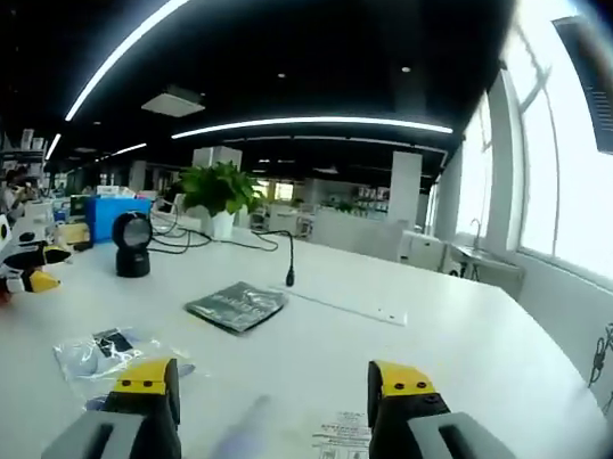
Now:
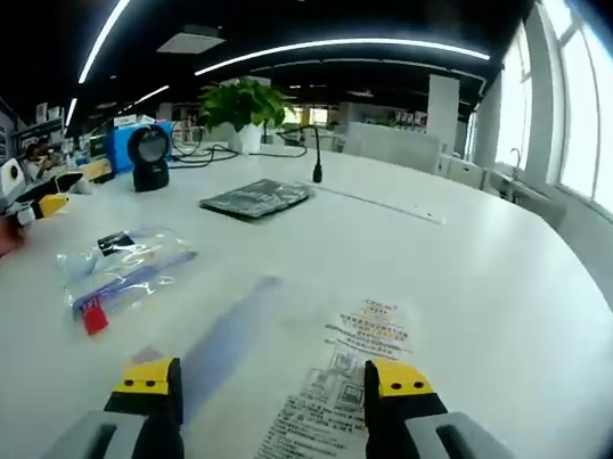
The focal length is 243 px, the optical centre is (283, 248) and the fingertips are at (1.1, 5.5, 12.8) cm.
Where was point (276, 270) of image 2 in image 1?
[265, 388]
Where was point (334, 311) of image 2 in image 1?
[317, 423]
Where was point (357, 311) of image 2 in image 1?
[334, 421]
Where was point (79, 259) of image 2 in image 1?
[78, 354]
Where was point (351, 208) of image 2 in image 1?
[322, 317]
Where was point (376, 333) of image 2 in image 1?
[351, 432]
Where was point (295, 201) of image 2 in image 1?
[273, 311]
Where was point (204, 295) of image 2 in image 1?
[208, 412]
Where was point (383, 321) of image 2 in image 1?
[355, 424]
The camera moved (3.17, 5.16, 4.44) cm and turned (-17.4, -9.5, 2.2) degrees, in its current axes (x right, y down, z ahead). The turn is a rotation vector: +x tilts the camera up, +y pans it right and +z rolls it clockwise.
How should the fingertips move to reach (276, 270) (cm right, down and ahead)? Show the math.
In image 1: (265, 388)
Lens distortion: significant, but it mostly cancels in the depth
With the camera's turn undone = (265, 388) rotated by (17.4, 9.5, -2.2) degrees = (309, 302)
Shift in x = 309 - 276 = 33 px
Pixels from centre = 309 - 283 = 26 px
Depth = (focal length * move right - pixels from centre * move ahead) / shift = (243 * 3.17 - 26 * 4.44) / 33 = (770.31 - 115.44) / 33 = 654.87 / 33 = 19.8 cm
Right of the camera = (x - centre x) * depth / focal length = (276 - 283) * 19.8 / 243 = -0.6 cm
Down from the camera = (y - centre y) * depth / focal length = (270 - 248) * 19.8 / 243 = 1.8 cm
Offset = (right, down, depth) - fingertips = (-0.6, 1.8, 19.8) - (1.1, 5.5, 12.8) = (-1.7, -3.7, 7.0) cm
Is that point where the fingertips would close? no
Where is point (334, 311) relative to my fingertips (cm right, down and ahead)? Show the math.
In image 1: (317, 423)
Lens distortion: too large to triangulate
Estimated depth ~ 16.1 cm
Right of the camera ~ 3.5 cm
Down from the camera ~ 4.4 cm
Offset = (right, down, depth) - fingertips = (3.5, 4.4, 16.1) - (1.1, 5.5, 12.8) = (2.4, -1.1, 3.3) cm
Is that point where the fingertips would close? no
